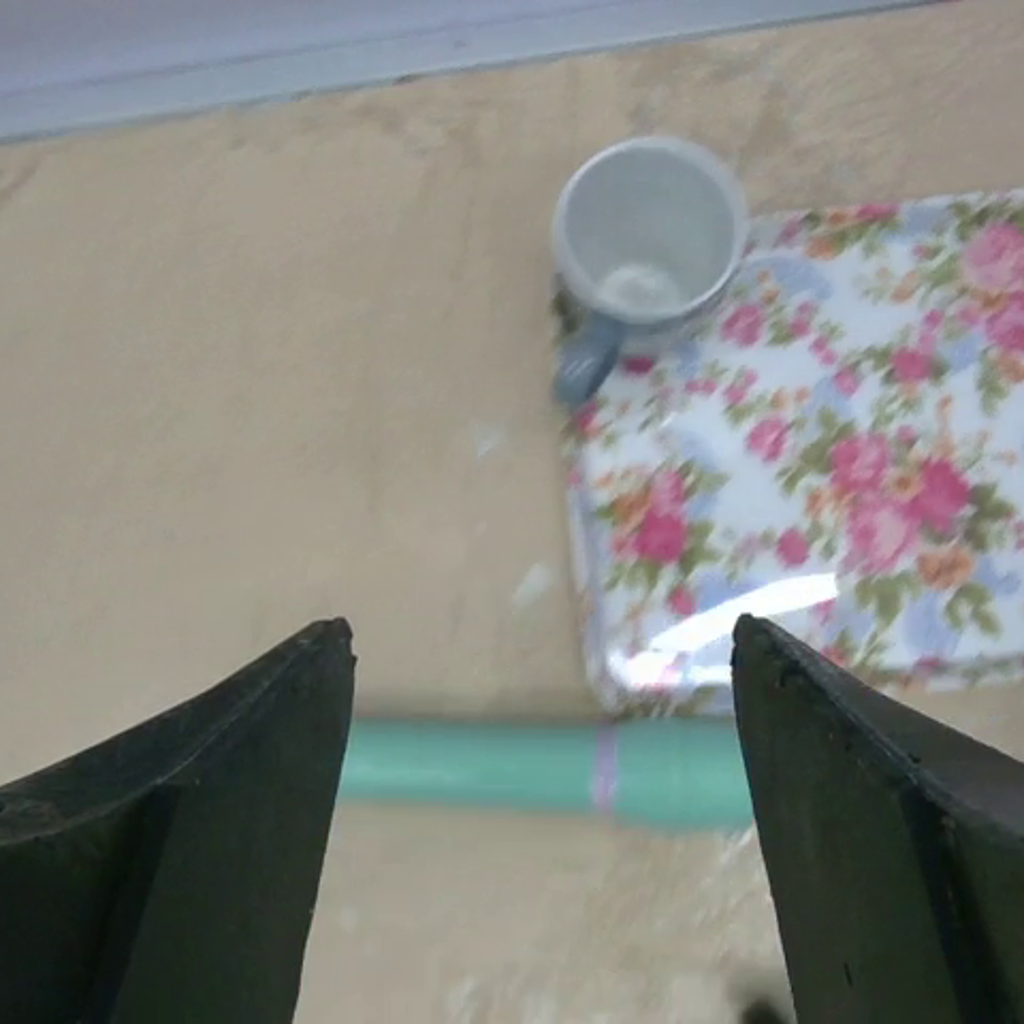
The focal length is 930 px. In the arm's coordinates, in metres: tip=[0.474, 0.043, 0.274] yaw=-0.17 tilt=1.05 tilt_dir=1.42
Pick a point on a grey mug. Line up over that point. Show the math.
Grey mug: pixel (647, 233)
Spot straight below the gripper: (562, 725)
Offset right in the picture ≈ 0.034 m
Offset up in the picture ≈ 0.173 m
Picture right, in the arm's axes = (cos(yaw), sin(yaw)) = (cos(-0.17), sin(-0.17)) = (0.986, -0.169)
Picture up, in the arm's axes = (-sin(yaw), cos(yaw)) = (0.169, 0.986)
Move = offset right · picture right + offset up · picture up = 0.034 · (0.986, -0.169) + 0.173 · (0.169, 0.986) = (0.063, 0.165) m
Target = tip + move = (0.474, 0.043) + (0.063, 0.165) = (0.537, 0.208) m
Length of the move = √(0.063² + 0.165²) = 0.177 m
Lined up already (within 0.02 m)? 0.177 ≥ 0.02, so no
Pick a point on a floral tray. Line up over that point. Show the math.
Floral tray: pixel (946, 451)
Spot straight below the gripper: (562, 725)
Offset right in the picture ≈ 0.171 m
Offset up in the picture ≈ 0.118 m
Picture right, in the arm's axes = (cos(yaw), sin(yaw)) = (cos(-0.17), sin(-0.17)) = (0.986, -0.169)
Picture up, in the arm's axes = (-sin(yaw), cos(yaw)) = (0.169, 0.986)
Move = offset right · picture right + offset up · picture up = 0.171 · (0.986, -0.169) + 0.118 · (0.169, 0.986) = (0.189, 0.087) m
Target = tip + move = (0.474, 0.043) + (0.189, 0.087) = (0.663, 0.130) m
Length of the move = √(0.189² + 0.087²) = 0.208 m
Lined up already (within 0.02 m)? 0.208 ≥ 0.02, so no
